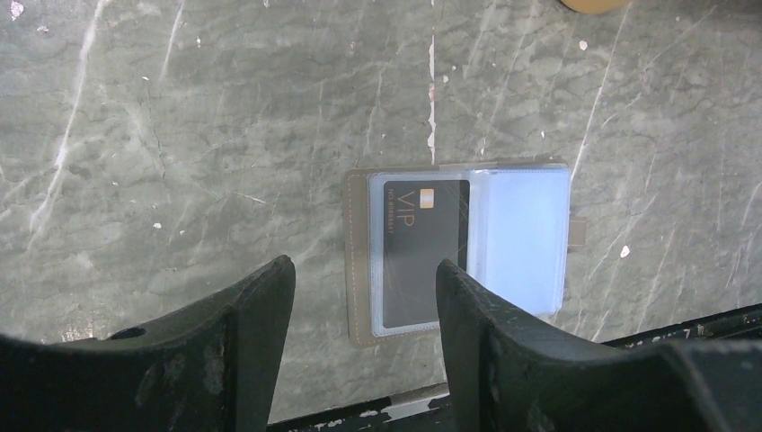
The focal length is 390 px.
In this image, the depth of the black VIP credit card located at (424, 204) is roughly 22 cm.
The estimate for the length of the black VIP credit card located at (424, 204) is 8 cm.
